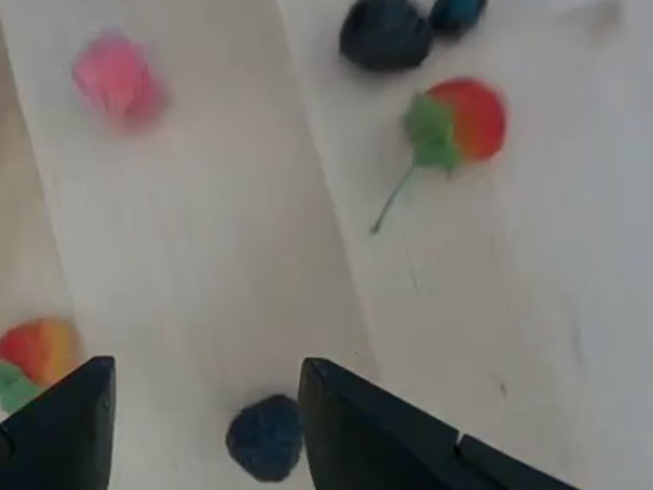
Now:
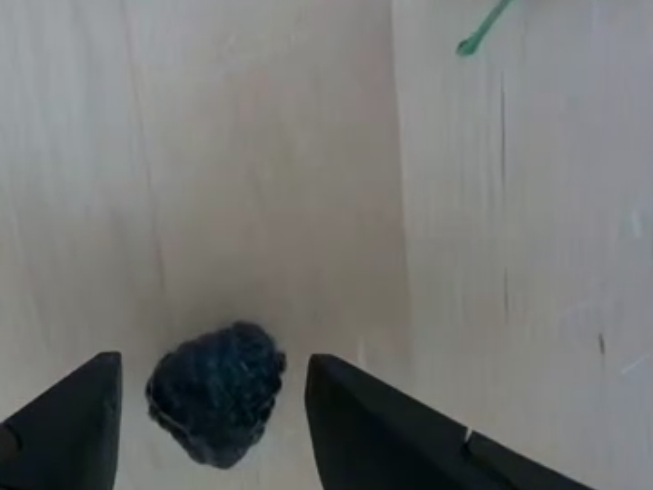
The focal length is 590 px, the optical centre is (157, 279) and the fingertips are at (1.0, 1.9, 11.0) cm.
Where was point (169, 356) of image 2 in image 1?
[236, 418]
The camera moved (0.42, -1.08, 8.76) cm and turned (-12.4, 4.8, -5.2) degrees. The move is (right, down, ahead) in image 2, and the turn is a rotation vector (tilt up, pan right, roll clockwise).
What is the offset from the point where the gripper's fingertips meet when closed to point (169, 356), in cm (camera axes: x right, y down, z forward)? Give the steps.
In image 1: (236, 418)
Lens distortion: small
Corrected for the turn = (236, 418) rotated by (12.4, -4.8, 5.2) degrees = (178, 292)
Parallax in y = 292 - 356 = -64 px
Pixels from centre = 292 - 279 = 13 px
Depth = (focal length * move down - pixels from centre * move ahead) / parallax = (590 * (-1.08) - 13 * 8.76) / (-64) = (-637.2 - 113.88) / (-64) = -751.08 / (-64) = 11.7 cm
Right of the camera = (x - centre x) * depth / focal length = (169 - 157) * 11.7 / 590 = 0.2 cm
Down from the camera = (y - centre y) * depth / focal length = (356 - 279) * 11.7 / 590 = 1.5 cm
From the fingertips = (right, down, depth) - fingertips = (0.2, 1.5, 11.7) - (1.0, 1.9, 11.0) = (-0.8, -0.4, 0.7) cm
Would closing now pinch that exact spot? maybe
